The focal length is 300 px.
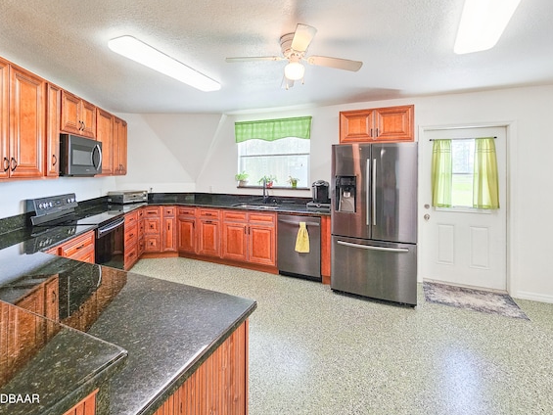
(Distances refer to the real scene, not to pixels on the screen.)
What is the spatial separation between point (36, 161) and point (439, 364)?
3685 millimetres

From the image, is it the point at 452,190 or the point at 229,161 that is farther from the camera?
the point at 229,161

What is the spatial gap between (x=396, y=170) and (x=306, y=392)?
7.46 feet

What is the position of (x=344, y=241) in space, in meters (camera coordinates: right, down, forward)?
(0.78, 0.39, 3.47)

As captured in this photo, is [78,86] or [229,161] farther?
[229,161]

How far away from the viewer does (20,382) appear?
56 centimetres

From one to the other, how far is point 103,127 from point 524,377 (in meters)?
4.98

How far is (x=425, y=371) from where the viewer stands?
212cm

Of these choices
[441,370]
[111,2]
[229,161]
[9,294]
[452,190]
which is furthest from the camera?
[229,161]

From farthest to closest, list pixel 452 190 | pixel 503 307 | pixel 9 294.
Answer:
pixel 452 190
pixel 503 307
pixel 9 294

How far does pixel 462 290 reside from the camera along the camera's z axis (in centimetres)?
369

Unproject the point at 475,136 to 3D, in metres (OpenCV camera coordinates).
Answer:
(2.41, -0.86, 3.65)

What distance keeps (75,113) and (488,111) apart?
15.4 feet

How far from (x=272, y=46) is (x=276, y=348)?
2.39 metres

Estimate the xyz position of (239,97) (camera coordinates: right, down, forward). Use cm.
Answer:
(-48, -142, 384)

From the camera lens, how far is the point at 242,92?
3618 mm

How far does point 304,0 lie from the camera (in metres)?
1.75

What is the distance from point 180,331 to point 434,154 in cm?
384

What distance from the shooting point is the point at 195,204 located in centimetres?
487

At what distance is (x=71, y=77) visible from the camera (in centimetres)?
305

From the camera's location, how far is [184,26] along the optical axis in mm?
2071

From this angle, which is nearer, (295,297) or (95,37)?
(95,37)

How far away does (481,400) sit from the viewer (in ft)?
6.09
